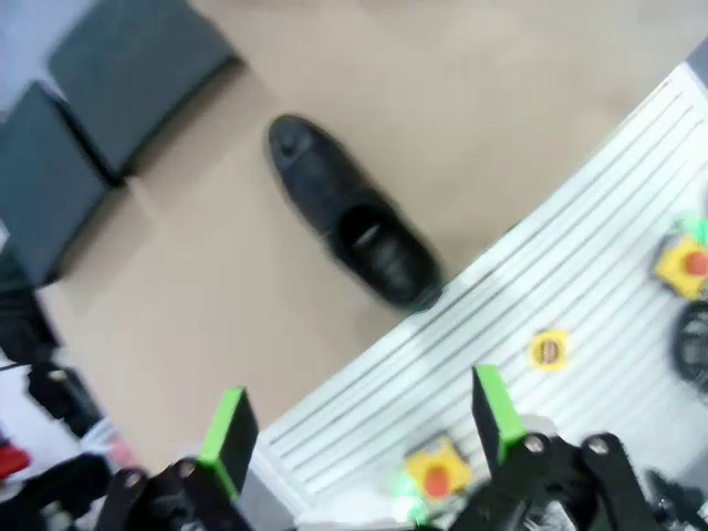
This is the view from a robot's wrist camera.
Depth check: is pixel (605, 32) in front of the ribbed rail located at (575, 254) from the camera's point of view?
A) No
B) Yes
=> B)
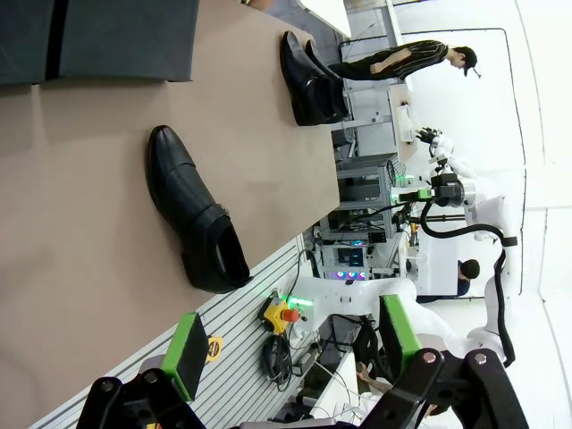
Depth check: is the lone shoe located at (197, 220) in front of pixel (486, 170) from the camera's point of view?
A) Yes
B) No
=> A)
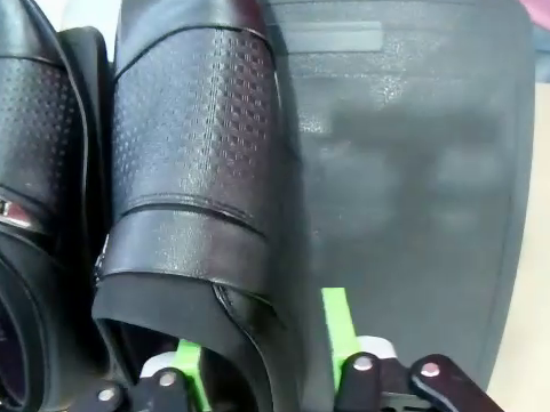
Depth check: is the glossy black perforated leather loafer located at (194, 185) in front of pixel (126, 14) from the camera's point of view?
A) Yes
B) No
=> A)
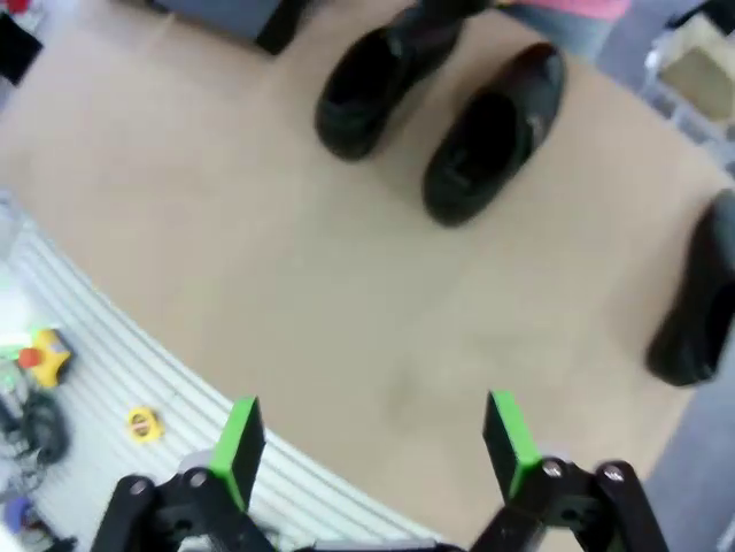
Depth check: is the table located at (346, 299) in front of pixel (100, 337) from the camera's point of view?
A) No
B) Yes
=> B)
